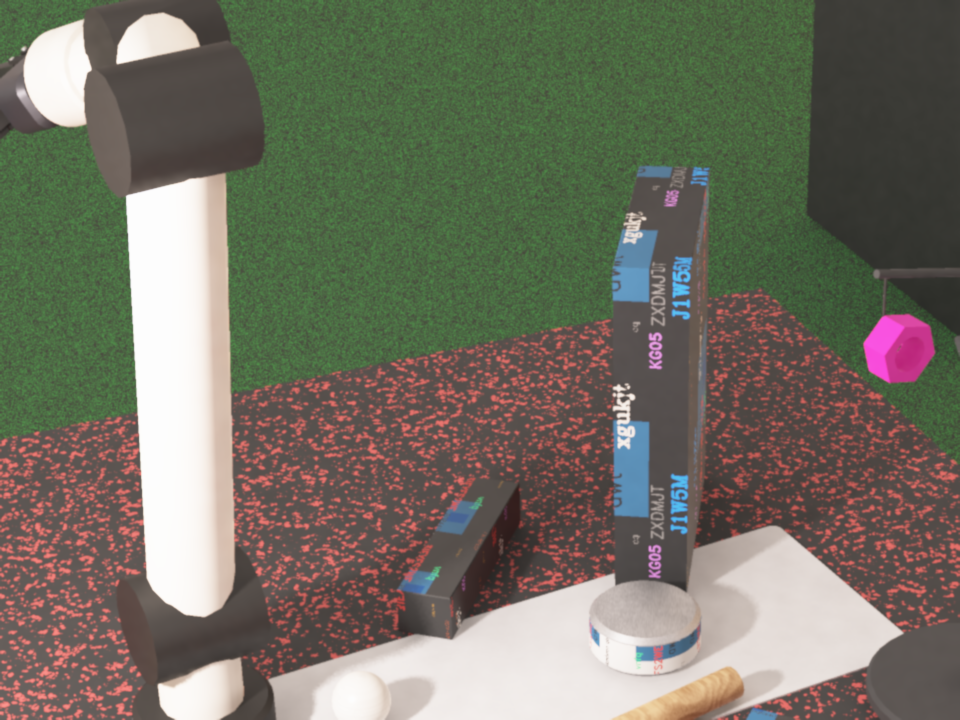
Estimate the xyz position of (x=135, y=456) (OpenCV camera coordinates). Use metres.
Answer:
(-0.308, 0.086, 2.000)

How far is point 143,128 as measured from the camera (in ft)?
4.246

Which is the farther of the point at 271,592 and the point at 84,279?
the point at 84,279

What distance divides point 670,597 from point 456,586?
0.165m

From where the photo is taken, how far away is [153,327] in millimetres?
1401

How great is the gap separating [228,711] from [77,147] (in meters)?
2.793

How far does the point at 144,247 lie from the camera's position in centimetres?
136.9

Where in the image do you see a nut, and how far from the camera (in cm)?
(908, 353), 144.9 cm

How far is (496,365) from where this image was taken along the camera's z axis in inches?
83.85

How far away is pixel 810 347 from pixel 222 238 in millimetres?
898

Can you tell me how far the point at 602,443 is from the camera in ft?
6.536

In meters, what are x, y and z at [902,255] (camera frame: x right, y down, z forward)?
(0.672, -0.166, 3.555)

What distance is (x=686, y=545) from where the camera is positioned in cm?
174.6

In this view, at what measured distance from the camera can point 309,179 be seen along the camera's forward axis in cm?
407.3

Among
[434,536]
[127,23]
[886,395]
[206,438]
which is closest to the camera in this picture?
[206,438]

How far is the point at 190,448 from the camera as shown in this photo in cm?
145.6

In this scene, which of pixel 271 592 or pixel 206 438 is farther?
pixel 271 592

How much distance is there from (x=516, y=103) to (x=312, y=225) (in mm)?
658
